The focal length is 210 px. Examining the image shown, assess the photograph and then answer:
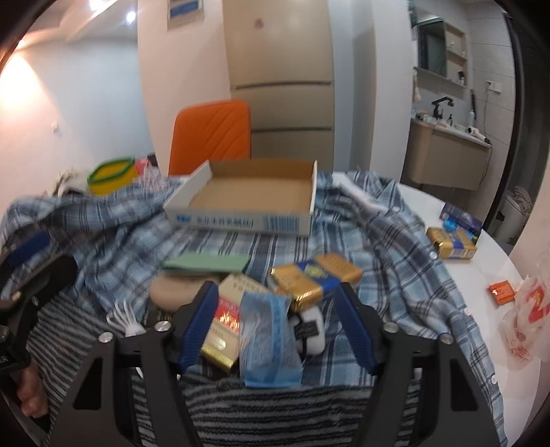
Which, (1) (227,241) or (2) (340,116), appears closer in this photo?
(1) (227,241)

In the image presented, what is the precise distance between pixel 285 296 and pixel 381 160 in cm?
124.9

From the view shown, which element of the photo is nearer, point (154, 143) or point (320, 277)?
point (320, 277)

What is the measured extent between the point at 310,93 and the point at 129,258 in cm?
101.9

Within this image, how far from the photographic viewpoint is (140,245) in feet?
0.969

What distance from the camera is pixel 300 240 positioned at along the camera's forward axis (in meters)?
0.290

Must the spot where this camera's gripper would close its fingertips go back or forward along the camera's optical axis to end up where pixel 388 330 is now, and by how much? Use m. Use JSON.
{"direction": "back", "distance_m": 0.061}

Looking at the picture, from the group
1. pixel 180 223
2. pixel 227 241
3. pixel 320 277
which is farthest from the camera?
pixel 180 223

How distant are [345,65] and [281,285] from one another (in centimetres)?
165.8

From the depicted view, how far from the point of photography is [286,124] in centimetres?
98.7

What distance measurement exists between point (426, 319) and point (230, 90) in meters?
1.147

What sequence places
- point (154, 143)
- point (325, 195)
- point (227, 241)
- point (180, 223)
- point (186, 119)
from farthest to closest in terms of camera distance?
point (154, 143)
point (186, 119)
point (325, 195)
point (180, 223)
point (227, 241)

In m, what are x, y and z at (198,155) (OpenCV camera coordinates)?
(-0.274, -0.270, 0.694)

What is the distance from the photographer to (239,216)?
0.294 m

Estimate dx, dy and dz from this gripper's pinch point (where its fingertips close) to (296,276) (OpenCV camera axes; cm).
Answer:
(2.0, 0.8, 6.9)

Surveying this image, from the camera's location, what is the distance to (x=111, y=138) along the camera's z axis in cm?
213.6

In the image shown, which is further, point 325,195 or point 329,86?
point 329,86

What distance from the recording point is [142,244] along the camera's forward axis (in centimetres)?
29.9

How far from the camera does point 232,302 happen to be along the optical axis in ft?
0.595

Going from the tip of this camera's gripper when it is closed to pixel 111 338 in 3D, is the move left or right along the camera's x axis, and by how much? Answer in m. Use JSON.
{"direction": "left", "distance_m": 0.064}

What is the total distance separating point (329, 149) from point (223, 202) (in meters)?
0.866

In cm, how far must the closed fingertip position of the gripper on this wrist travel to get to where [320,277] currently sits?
8.3

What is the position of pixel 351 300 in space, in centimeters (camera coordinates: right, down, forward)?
(3.7, 3.3, 9.2)

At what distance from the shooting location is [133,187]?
41.6 centimetres

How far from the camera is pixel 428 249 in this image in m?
0.237

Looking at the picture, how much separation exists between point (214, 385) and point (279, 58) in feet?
3.755

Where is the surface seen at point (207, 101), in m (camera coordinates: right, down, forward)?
(-0.512, -0.992, 1.353)
